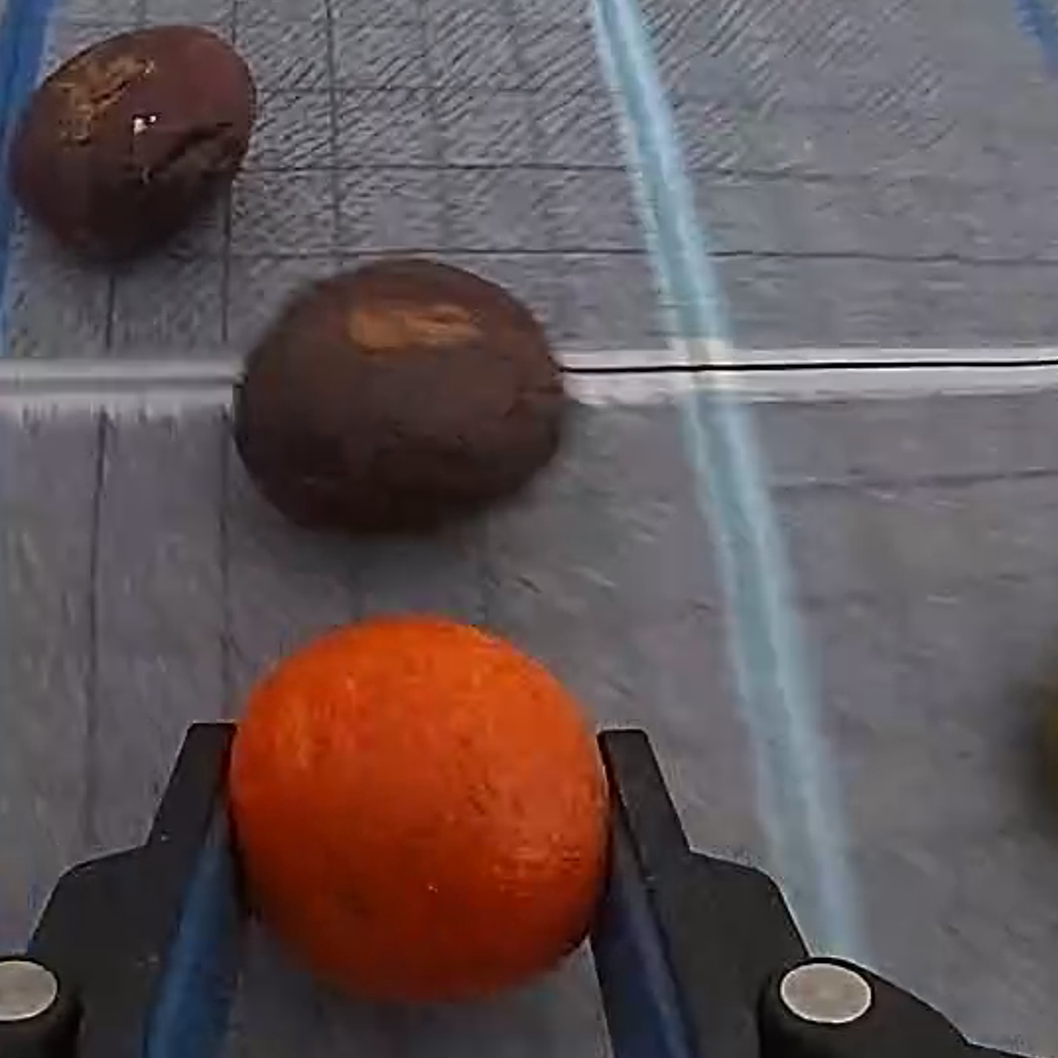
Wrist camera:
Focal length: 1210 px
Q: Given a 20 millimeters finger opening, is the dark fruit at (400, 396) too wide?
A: Yes.
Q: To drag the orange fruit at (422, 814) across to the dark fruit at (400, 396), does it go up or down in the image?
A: Up.
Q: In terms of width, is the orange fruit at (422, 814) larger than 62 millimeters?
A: No.
